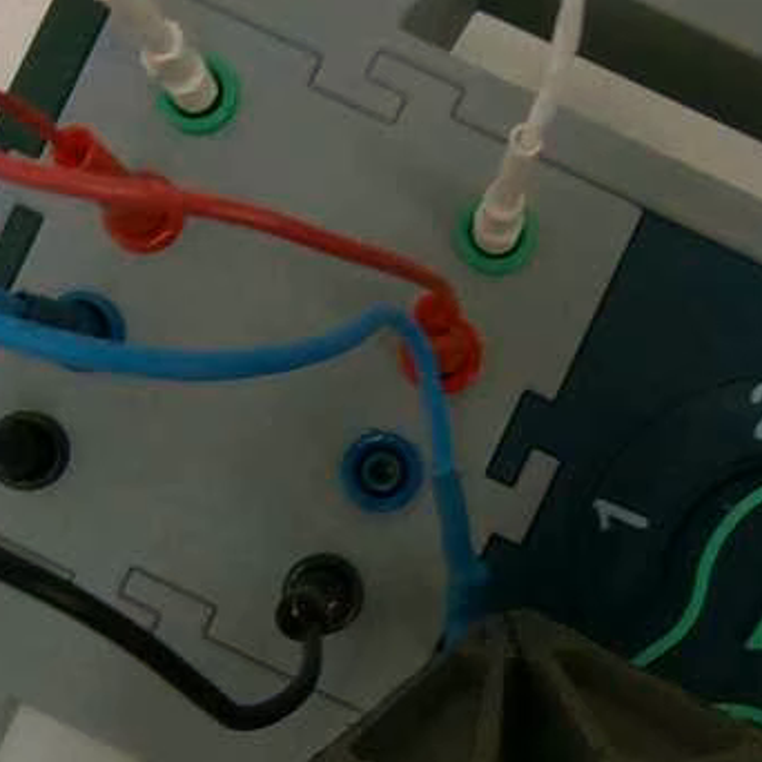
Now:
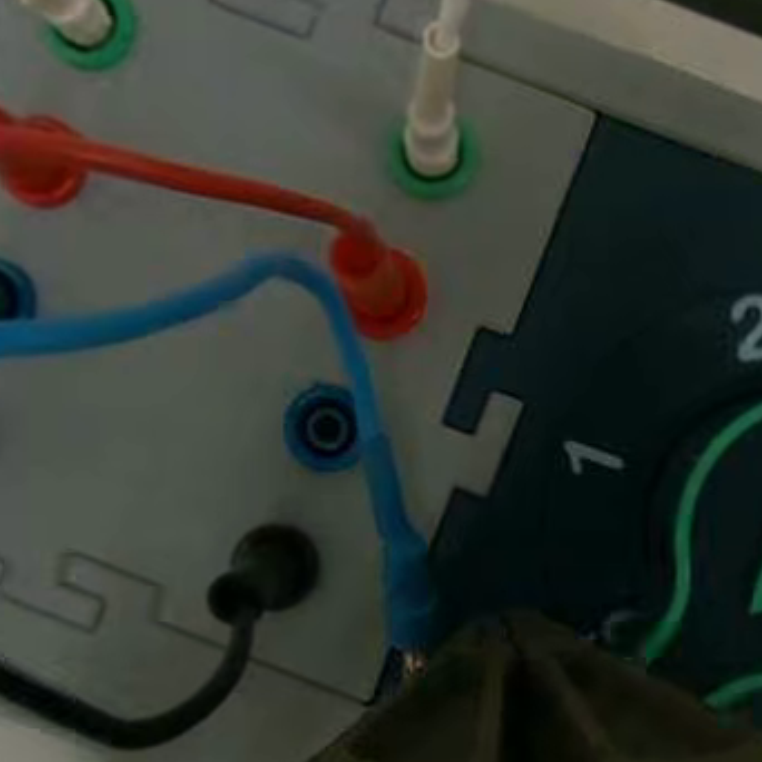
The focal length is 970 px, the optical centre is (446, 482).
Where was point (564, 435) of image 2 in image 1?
[596, 494]
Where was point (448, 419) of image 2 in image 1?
[491, 471]
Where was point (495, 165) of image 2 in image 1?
[549, 249]
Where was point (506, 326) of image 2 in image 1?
[550, 391]
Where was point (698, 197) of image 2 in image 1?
[728, 291]
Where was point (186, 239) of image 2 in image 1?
[266, 291]
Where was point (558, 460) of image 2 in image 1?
[588, 515]
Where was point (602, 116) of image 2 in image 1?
[648, 213]
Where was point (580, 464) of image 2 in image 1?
[608, 521]
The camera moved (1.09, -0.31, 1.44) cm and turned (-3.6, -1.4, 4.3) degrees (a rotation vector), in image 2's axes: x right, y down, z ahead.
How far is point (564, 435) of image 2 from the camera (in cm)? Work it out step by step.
Match in image 1: (596, 494)
Lens distortion: small
Without the rotation = (596, 494) rotated by (3.6, 1.4, -4.3) degrees = (619, 421)
Shift in x = 619 − 564 = 55 px
Pixels from centre = 619 − 446 = 173 px
Depth = (focal length × move right − pixels from centre × move ahead) / shift = (970 × 1.09 − 173 × 1.44) / 55 = (1057.3 − 249.12) / 55 = 808.18 / 55 = 14.7 cm
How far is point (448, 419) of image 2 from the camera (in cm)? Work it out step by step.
Match in image 1: (491, 471)
Lens distortion: small
Without the rotation = (491, 471) rotated by (3.6, 1.4, -4.3) degrees = (512, 406)
Shift in x = 512 − 448 = 64 px
Pixels from centre = 512 − 446 = 66 px
Depth = (focal length × move right − pixels from centre × move ahead) / shift = (970 × 1.09 − 66 × 1.44) / 64 = (1057.3 − 95.04) / 64 = 962.26 / 64 = 15.0 cm
